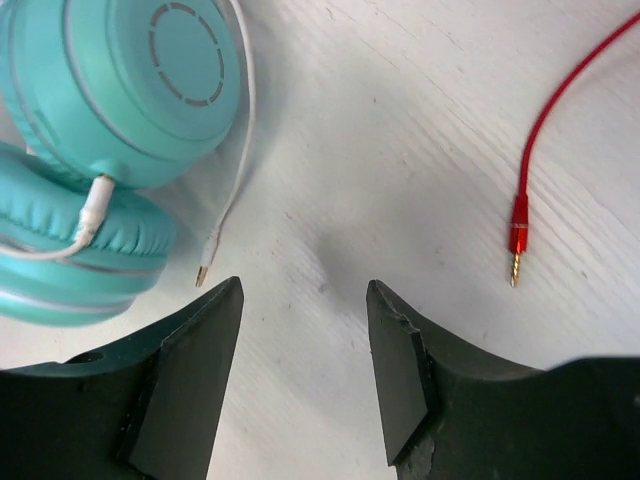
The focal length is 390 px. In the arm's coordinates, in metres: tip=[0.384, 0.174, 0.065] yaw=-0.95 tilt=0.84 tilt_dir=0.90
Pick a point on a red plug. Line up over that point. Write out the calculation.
Red plug: pixel (518, 235)
Spot straight below the gripper: (334, 272)
Gap right in the picture ≈ 0.080 m
Gap up in the picture ≈ 0.021 m
Picture right, in the arm's axes = (cos(yaw), sin(yaw)) = (cos(-0.95), sin(-0.95)) = (0.582, -0.813)
Picture up, in the arm's axes = (-sin(yaw), cos(yaw)) = (0.813, 0.582)
Move = gap right × picture right + gap up × picture up = 0.080 × (0.582, -0.813) + 0.021 × (0.813, 0.582) = (0.064, -0.053) m
Goal = tip + move = (0.384, 0.174) + (0.064, -0.053) = (0.448, 0.121) m
Length of the move = √(0.064² + (-0.053)²) = 0.083 m
Already lined up (within 0.02 m)? 0.083 ≥ 0.02, so no
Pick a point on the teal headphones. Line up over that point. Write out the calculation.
Teal headphones: pixel (121, 89)
Spot straight below the gripper: (334, 272)
Gap right in the picture ≈ -0.049 m
Gap up in the picture ≈ 0.068 m
Picture right, in the arm's axes = (cos(yaw), sin(yaw)) = (cos(-0.95), sin(-0.95)) = (0.582, -0.813)
Picture up, in the arm's axes = (-sin(yaw), cos(yaw)) = (0.813, 0.582)
Move = gap right × picture right + gap up × picture up = -0.049 × (0.582, -0.813) + 0.068 × (0.813, 0.582) = (0.027, 0.079) m
Goal = tip + move = (0.384, 0.174) + (0.027, 0.079) = (0.411, 0.253) m
Length of the move = √(0.027² + 0.079²) = 0.083 m
Already lined up (within 0.02 m)? 0.083 ≥ 0.02, so no
